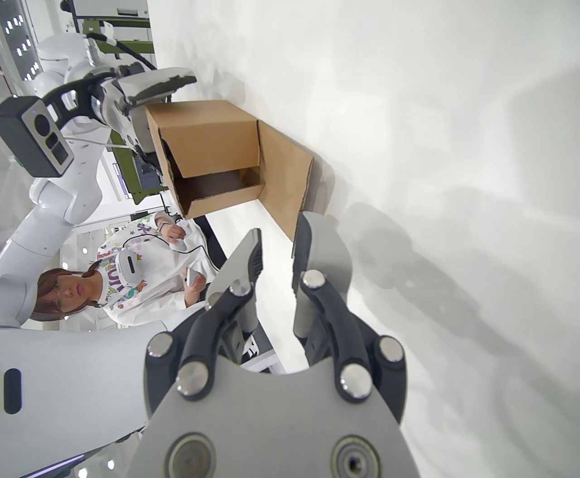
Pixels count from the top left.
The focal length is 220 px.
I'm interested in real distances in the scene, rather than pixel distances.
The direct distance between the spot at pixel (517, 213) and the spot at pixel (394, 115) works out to 55 millimetres.
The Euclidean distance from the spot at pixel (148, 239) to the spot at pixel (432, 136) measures 1082 millimetres.
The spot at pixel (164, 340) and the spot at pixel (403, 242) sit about 104 millimetres from each other.
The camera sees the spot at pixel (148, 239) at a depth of 930 millimetres.
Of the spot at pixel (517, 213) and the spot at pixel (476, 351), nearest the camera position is the spot at pixel (517, 213).
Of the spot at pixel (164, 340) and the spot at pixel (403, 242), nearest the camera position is the spot at pixel (164, 340).
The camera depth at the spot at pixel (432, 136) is 77 millimetres.
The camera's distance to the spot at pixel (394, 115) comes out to 86 millimetres.
